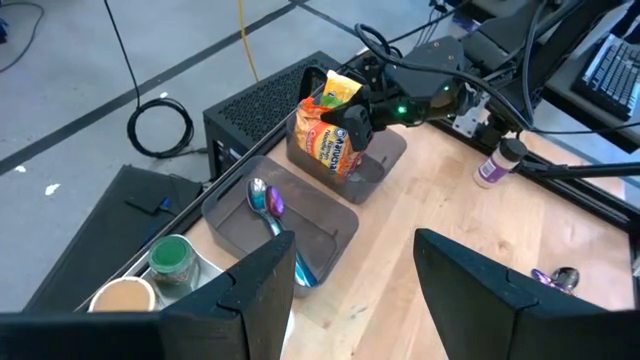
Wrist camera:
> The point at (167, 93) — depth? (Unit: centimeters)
180.2 centimeters
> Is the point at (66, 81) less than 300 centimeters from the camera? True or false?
true
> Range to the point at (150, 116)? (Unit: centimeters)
164.4 centimeters
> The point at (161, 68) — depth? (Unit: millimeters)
1910 millimeters
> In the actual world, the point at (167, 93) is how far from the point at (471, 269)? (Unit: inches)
79.5 inches
